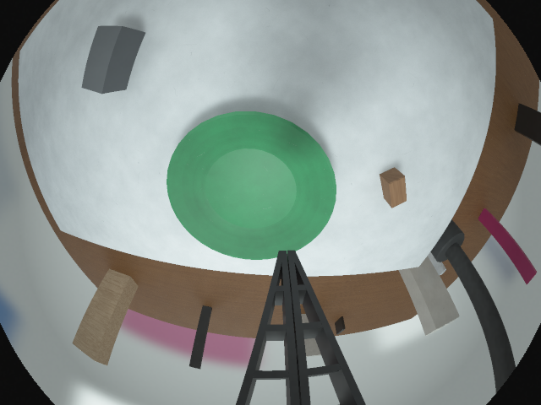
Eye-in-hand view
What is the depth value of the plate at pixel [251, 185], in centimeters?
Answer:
Somewhere near 20.1 centimeters.
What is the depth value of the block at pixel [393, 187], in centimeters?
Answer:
Somewhere near 17.3 centimeters.
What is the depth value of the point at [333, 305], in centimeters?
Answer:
Somewhere near 236.0 centimeters.
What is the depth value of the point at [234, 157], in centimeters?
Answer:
Somewhere near 18.3 centimeters.
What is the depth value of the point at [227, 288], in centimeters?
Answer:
Somewhere near 209.3 centimeters.
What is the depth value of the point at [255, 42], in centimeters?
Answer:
Somewhere near 12.2 centimeters.
